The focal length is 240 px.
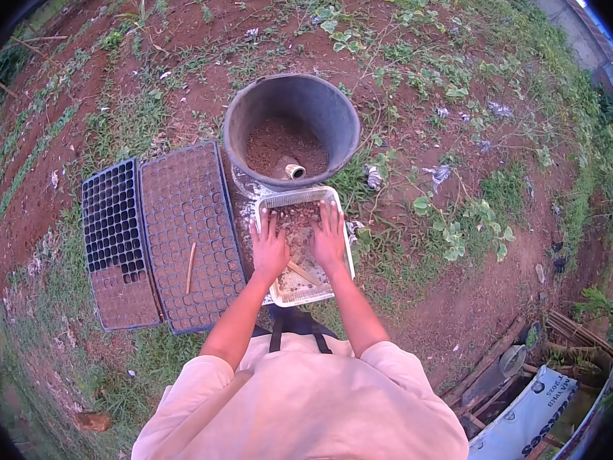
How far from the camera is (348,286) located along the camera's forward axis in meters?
0.49

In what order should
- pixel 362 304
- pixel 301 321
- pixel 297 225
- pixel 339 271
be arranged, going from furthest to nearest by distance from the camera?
pixel 301 321, pixel 297 225, pixel 339 271, pixel 362 304

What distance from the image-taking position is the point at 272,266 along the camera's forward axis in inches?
20.97

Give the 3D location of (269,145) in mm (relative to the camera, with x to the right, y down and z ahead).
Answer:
(-107, -245, 648)

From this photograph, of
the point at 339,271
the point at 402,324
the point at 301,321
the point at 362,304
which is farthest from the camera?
the point at 402,324

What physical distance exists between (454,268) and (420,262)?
1.165ft

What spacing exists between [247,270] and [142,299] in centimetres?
34.2

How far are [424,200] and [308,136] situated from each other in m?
0.41

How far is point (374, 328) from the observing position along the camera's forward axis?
1.270ft

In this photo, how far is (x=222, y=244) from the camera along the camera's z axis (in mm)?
603

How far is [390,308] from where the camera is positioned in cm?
140.9

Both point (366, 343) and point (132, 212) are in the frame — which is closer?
point (366, 343)

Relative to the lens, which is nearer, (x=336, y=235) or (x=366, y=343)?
(x=366, y=343)

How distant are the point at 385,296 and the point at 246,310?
3.899 feet

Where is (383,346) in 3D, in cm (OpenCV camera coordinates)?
(13.2, 19.8, 35.2)

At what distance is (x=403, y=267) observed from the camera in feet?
4.71

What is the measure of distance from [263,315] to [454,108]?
2.32 m

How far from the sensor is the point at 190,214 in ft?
1.95

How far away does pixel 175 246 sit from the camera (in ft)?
1.91

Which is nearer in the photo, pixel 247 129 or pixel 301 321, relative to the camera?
pixel 247 129

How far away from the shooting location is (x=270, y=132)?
0.65 metres

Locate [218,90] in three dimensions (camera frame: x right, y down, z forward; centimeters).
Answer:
(-59.2, -94.4, 130.4)

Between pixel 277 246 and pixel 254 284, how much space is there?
11.4 cm
